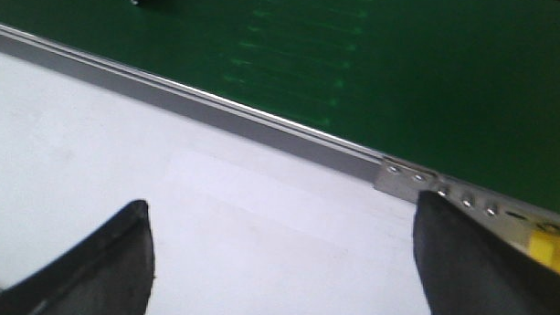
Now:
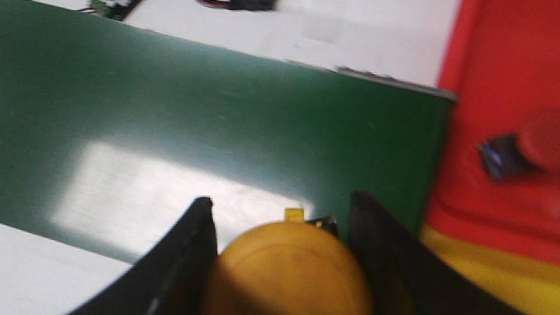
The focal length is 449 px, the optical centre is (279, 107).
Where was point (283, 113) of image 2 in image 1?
[437, 12]
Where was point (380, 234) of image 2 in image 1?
on the gripper
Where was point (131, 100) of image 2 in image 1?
out of view
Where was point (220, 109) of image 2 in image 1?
[378, 7]
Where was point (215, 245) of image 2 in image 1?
on the gripper
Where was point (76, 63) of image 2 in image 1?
out of view
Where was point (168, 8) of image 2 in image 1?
out of view
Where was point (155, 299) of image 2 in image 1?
on the gripper
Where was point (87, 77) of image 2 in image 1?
out of view
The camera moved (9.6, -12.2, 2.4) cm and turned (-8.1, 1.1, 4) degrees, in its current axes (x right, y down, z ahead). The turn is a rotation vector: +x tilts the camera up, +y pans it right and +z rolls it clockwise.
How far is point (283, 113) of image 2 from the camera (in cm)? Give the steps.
In image 1: (437, 12)
Lens distortion: small
Without the rotation = (437, 12) rotated by (8.1, -1.1, -4) degrees = (424, -67)
Parallax in y = -67 - 113 = -180 px
Pixels from centre = -67 - 107 = -174 px
Depth = (focal length × move down - pixels from centre × move ahead) / parallax = (449 × (-12.2) - (-174) × 2.4) / (-180) = (-5477.8 - (-417.6)) / (-180) = -5060.2 / (-180) = 28.1 cm
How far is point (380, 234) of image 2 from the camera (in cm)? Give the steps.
In image 1: it moves with the camera, so can't triangulate
Depth ≈ 9.0 cm
